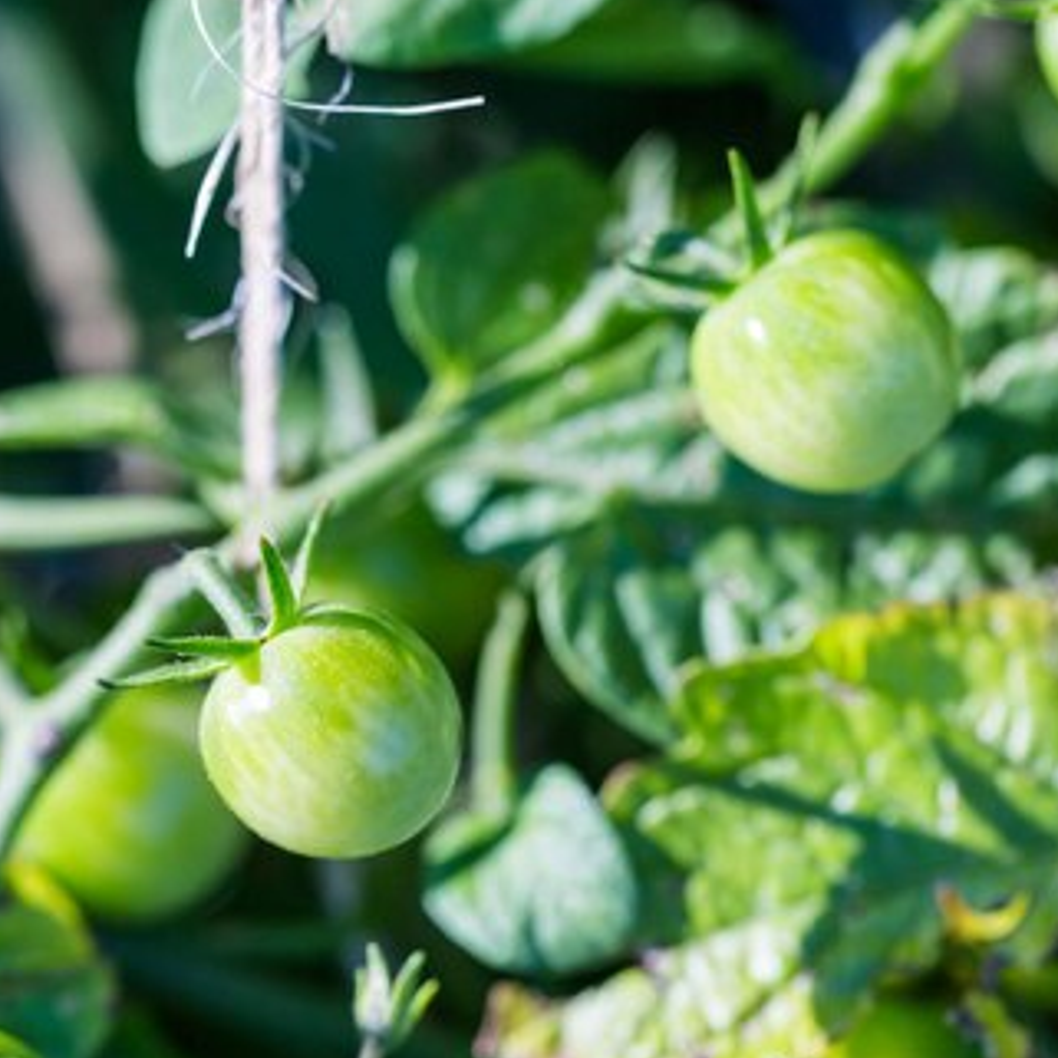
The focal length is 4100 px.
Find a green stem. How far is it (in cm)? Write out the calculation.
Pixel: (499, 706)
Endpoints: (486, 812), (512, 591)
Size in the image = √((512 − 486)² + (812 − 591)²) = 223 px
True size ≈ 2.6 cm
Distance from the camera = focal length × true size ÷ size in the image = 4100 × 2.6 ÷ 223 = 47.8 cm
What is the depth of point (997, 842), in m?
0.45
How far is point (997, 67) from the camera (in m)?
0.60
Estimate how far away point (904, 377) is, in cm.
42.2
